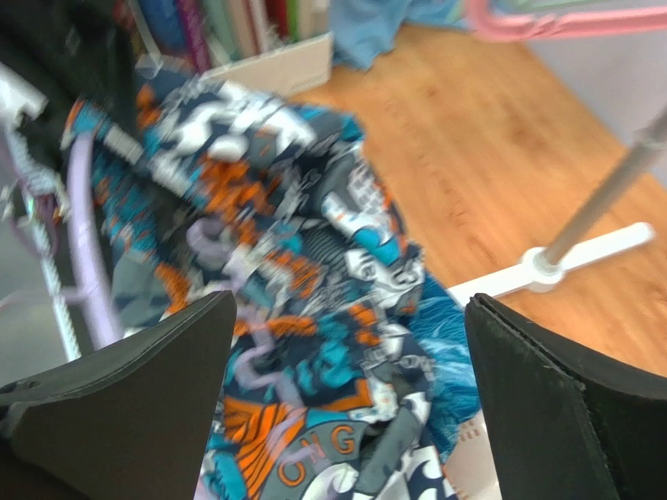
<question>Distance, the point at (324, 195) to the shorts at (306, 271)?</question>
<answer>approx. 7.8 cm</answer>
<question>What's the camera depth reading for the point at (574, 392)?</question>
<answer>approx. 7.3 cm</answer>
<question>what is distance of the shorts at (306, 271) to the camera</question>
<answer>approx. 40.8 cm</answer>
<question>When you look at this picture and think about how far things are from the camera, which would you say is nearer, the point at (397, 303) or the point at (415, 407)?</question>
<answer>the point at (415, 407)</answer>
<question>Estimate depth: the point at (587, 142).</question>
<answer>approx. 72.2 cm</answer>
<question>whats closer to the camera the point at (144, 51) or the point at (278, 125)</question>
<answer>the point at (278, 125)</answer>
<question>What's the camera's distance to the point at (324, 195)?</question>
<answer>approx. 43.4 cm</answer>
